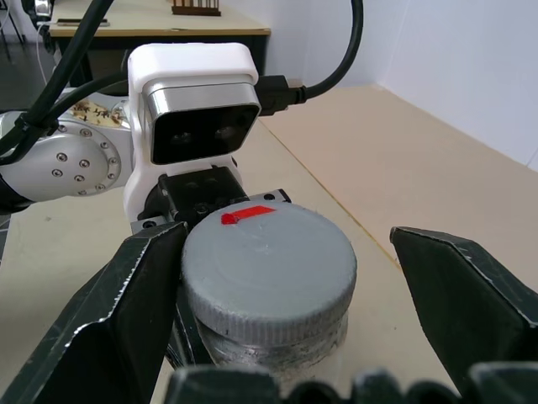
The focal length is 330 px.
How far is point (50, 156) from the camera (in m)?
0.18
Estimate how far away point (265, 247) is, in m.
0.09
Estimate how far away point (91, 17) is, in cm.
11.6
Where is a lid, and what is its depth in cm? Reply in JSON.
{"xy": [267, 265], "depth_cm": 8.4}
